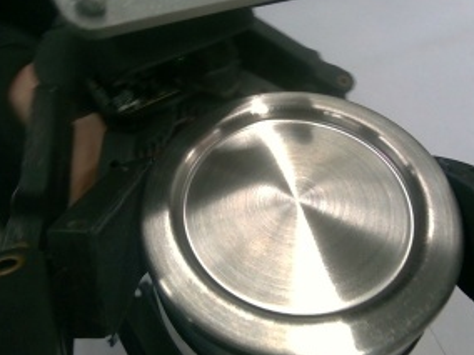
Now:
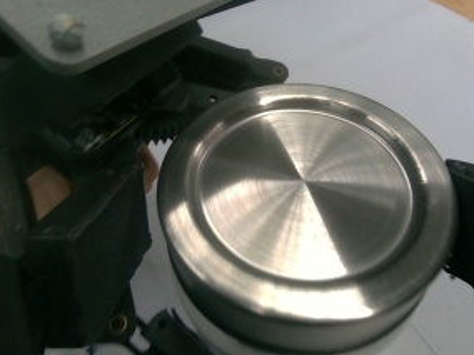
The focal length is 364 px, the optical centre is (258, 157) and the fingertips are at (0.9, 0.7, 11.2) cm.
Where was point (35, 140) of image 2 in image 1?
[84, 89]
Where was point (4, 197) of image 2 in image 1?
[37, 133]
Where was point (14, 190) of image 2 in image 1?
[48, 130]
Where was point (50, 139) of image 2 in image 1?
[93, 92]
